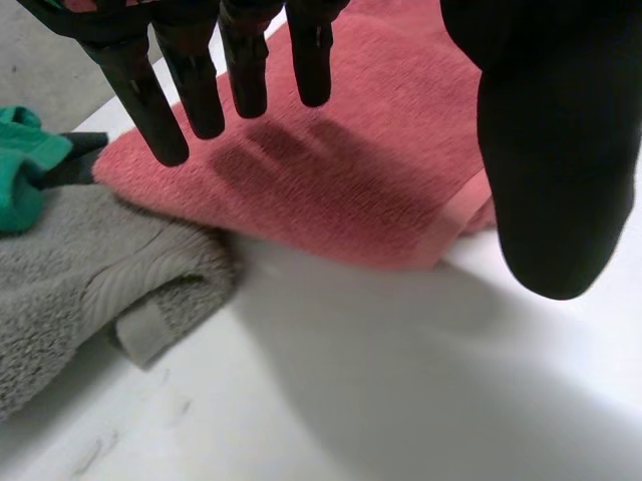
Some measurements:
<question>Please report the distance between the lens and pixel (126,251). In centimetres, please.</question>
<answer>Somewhere near 19.0 centimetres.</answer>
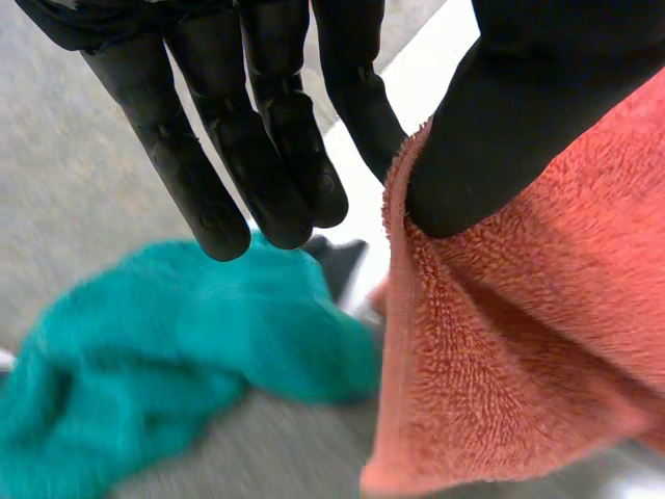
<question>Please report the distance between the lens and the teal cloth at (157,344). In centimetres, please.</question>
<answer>Somewhere near 21.9 centimetres.</answer>
